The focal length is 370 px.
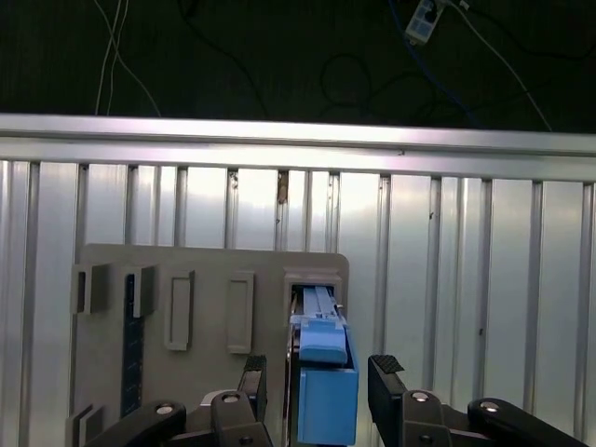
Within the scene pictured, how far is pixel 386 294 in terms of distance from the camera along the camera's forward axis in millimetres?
288

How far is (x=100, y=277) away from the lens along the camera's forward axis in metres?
0.272

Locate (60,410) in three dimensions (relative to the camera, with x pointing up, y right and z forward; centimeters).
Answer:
(-14.6, -18.7, 29.2)

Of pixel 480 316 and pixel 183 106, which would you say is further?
pixel 183 106

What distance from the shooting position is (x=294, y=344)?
14.1 centimetres

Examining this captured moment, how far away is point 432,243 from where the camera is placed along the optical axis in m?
0.291

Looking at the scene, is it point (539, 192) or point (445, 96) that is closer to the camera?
point (539, 192)

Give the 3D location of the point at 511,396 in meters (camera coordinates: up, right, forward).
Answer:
(-0.132, 0.169, 0.286)

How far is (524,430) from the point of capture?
9.7 cm

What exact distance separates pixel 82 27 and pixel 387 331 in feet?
4.395

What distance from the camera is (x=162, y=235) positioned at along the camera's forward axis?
291 mm

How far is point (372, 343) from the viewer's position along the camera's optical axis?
0.943 feet

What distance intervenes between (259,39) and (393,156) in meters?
1.002

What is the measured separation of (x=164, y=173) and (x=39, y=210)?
0.345 ft

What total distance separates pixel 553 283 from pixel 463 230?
82mm

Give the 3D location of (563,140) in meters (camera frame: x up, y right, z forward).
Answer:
(0.068, 0.209, 0.285)

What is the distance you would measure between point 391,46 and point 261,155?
1.011 meters

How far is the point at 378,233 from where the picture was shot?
11.43 inches

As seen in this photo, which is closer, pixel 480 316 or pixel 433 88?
pixel 480 316

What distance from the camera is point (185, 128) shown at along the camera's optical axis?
0.954ft

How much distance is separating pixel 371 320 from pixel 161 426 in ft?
0.705
